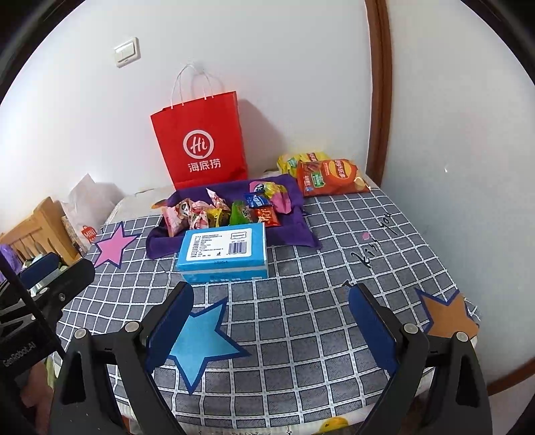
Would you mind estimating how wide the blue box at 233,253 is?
About 9.7 cm across.
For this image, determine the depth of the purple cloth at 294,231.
It's roughly 39.5 cm from the lens.
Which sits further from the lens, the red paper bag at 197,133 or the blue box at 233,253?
The red paper bag is the more distant one.
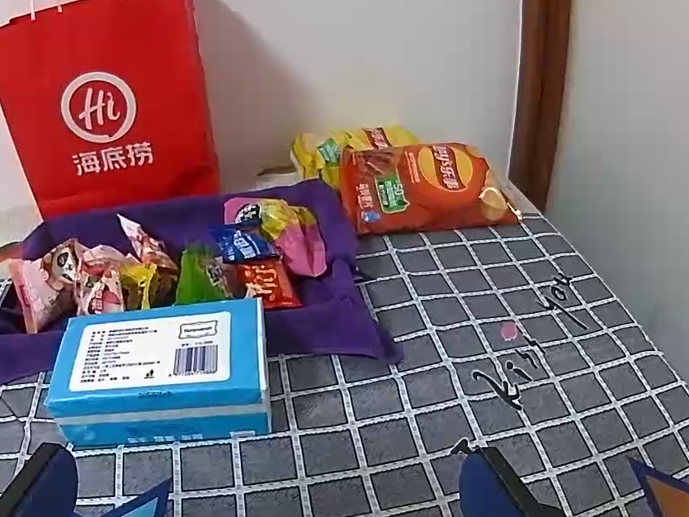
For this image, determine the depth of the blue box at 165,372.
It's roughly 33.3 cm from the lens.
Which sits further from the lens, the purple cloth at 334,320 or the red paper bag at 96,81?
The red paper bag is the more distant one.
